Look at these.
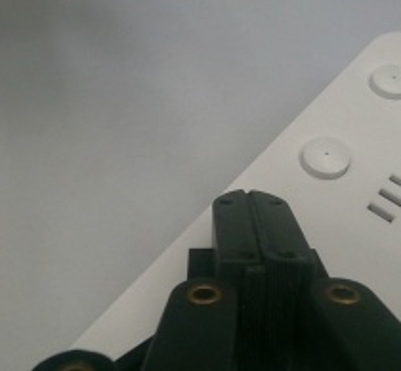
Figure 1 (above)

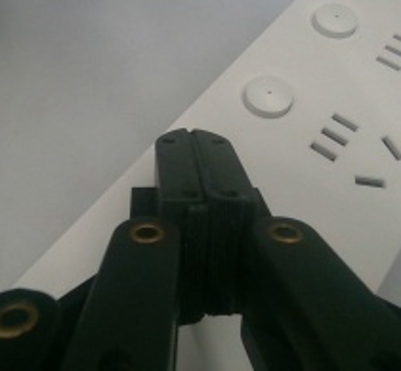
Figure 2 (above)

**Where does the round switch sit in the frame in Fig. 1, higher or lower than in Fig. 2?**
lower

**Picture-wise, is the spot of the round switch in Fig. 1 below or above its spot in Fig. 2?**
below

